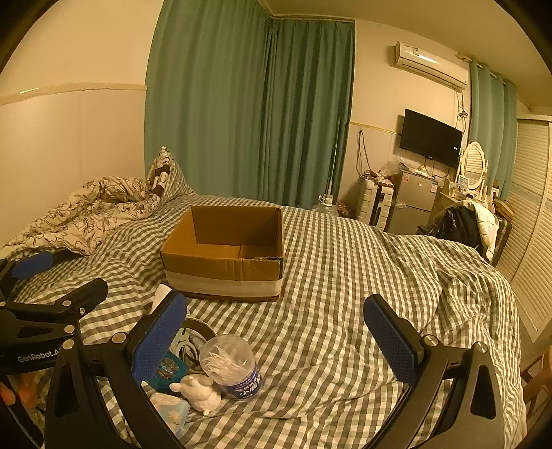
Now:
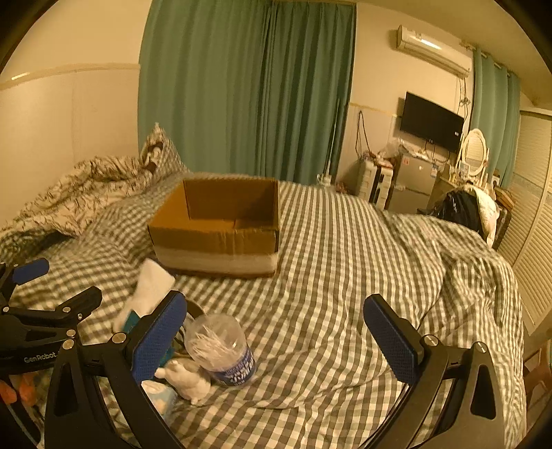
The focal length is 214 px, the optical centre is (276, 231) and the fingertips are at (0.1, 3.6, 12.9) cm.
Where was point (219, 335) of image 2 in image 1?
[229, 354]
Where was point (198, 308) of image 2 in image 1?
[208, 328]
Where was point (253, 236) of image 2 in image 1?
[259, 263]
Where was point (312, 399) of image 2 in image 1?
[313, 410]
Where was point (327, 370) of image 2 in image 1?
[327, 384]
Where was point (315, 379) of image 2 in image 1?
[316, 393]
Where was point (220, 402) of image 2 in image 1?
[230, 413]
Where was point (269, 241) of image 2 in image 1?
[274, 269]
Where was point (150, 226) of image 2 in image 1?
[161, 251]
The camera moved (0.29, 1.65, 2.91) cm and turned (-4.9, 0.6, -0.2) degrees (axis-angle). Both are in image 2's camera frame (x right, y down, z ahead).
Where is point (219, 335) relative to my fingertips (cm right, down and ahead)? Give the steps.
Same point in image 1: (229, 354)
Lens distortion: too large to triangulate
Depth: about 19.3 cm
Right of the camera: about -5.8 cm
Down from the camera: about 10.5 cm
Offset = (right, down, depth) - fingertips = (-5.8, 10.5, 19.3) - (0.1, 3.6, 12.9) = (-5.9, 6.9, 6.4) cm
Is that point where the fingertips would close? no
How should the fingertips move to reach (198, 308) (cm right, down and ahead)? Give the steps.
Same point in image 1: (208, 328)
Lens distortion: too large to triangulate
Depth: about 26.3 cm
Right of the camera: about -10.5 cm
Down from the camera: about 10.4 cm
Offset = (right, down, depth) - fingertips = (-10.5, 10.4, 26.3) - (0.1, 3.6, 12.9) = (-10.6, 6.8, 13.4) cm
Is that point where the fingertips would close? no
